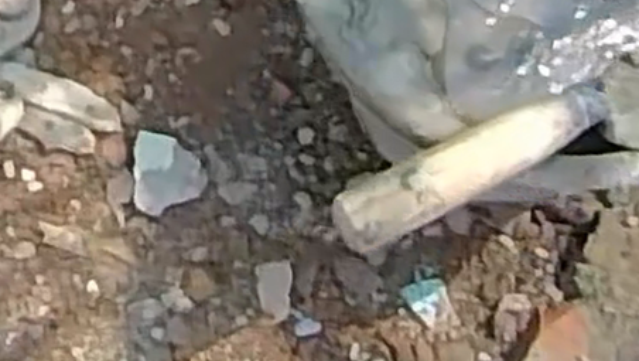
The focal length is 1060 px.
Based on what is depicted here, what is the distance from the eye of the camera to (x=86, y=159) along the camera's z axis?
71.7cm

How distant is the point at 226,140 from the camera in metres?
0.739

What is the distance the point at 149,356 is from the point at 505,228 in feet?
0.837

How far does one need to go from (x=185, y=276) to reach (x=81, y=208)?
8.6 centimetres

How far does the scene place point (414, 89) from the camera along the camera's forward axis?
535 mm

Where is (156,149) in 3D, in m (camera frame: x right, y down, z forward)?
(-0.112, -0.022, 0.722)

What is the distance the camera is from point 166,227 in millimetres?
714

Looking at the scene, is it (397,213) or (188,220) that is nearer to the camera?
(397,213)

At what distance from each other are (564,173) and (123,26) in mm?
346

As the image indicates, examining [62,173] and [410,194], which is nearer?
[410,194]

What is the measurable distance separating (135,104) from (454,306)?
10.14 inches

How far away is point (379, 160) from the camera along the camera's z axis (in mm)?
741

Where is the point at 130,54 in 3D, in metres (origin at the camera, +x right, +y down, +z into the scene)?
(-0.133, -0.089, 0.741)

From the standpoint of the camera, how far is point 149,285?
70.5 centimetres

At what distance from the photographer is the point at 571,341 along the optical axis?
70.3cm

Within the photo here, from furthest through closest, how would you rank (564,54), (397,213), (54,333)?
(54,333) > (564,54) > (397,213)

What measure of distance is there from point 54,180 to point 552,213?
0.338 metres

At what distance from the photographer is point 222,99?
29.56 inches

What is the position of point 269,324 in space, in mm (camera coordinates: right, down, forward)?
(-34, 97, 712)

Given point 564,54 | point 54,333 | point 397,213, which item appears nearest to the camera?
point 397,213

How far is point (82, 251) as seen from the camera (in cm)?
70.2

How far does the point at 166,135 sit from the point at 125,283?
0.107 m
